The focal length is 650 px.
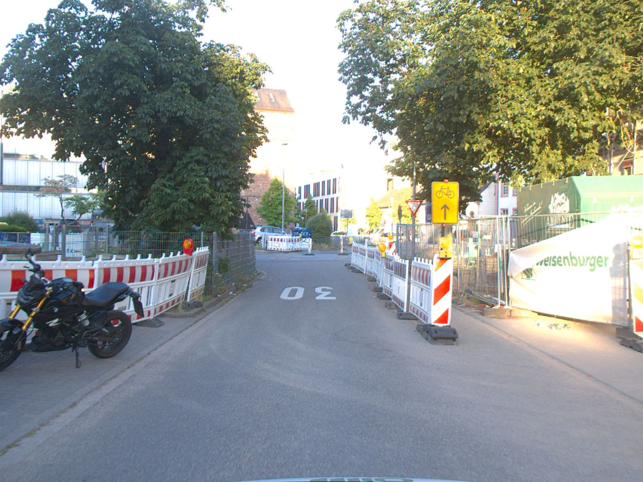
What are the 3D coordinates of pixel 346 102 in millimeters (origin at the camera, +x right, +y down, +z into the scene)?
(647, -3467, 17002)

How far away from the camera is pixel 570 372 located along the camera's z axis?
777 centimetres

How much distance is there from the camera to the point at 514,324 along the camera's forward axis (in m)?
11.8

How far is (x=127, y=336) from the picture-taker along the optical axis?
325 inches

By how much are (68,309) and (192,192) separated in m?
8.40

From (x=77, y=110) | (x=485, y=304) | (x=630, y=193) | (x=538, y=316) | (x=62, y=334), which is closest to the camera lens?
(x=62, y=334)

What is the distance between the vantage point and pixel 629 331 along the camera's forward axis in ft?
33.8

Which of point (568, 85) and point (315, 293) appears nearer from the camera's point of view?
point (568, 85)

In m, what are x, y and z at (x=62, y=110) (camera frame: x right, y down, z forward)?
(-6.78, -3.26, 17.04)

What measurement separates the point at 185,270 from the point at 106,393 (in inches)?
252

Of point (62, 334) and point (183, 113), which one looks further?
point (183, 113)

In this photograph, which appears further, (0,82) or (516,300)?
(0,82)

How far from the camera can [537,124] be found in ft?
47.6

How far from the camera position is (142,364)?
7.95 m

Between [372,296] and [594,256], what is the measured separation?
21.7ft

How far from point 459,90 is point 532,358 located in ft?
24.8

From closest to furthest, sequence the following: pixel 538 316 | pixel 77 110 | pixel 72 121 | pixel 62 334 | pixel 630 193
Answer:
pixel 62 334 < pixel 630 193 < pixel 538 316 < pixel 77 110 < pixel 72 121

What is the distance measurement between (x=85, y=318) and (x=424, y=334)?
5.24 m

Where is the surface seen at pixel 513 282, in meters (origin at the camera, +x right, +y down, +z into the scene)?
(3.97, 0.83, 13.38)

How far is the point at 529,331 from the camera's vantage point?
11.0 m

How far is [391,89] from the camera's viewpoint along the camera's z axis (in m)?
15.8

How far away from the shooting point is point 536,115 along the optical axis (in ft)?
49.1

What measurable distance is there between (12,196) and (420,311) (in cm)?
7892
